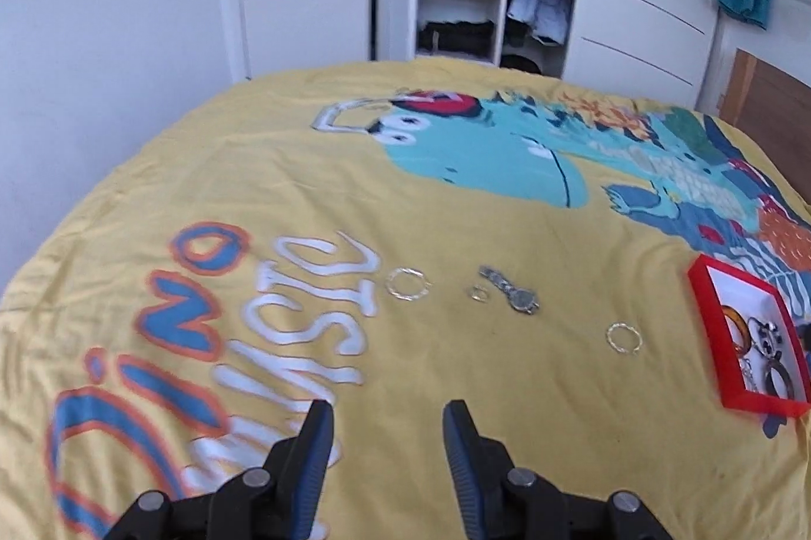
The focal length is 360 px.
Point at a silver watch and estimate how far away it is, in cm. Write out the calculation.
Pixel: (511, 289)
Edges: (479, 274), (538, 309)
Size in the image = √((538 − 479)² + (309 − 274)²) = 69 px
Real size ≈ 6.7 cm
Depth = focal length × real size / size in the image = 360 × 6.7 / 69 = 35.0 cm
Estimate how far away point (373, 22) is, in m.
1.414
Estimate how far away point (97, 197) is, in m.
0.470
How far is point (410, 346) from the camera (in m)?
0.292
